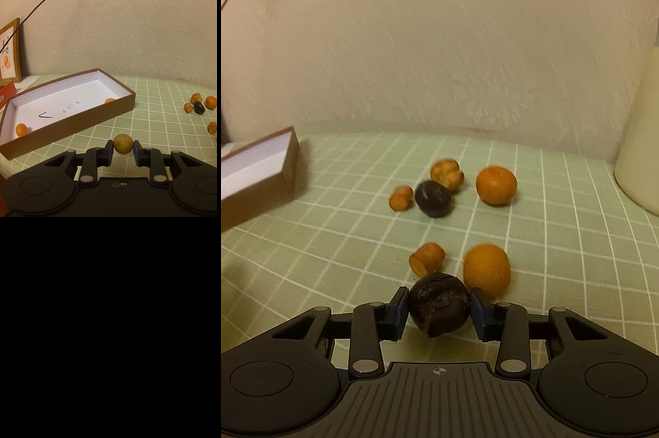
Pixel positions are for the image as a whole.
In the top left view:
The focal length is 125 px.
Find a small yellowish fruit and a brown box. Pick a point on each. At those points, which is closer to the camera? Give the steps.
Small yellowish fruit: at (123, 144), depth ≈ 14.2 cm
Brown box: at (73, 124), depth ≈ 22.6 cm
Comparison: 14.2 < 22.6
Closer to the camera: small yellowish fruit
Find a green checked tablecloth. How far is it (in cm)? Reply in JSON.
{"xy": [160, 104], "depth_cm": 33.8}
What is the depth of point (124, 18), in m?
0.355
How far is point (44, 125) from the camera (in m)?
0.250
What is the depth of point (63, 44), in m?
0.427
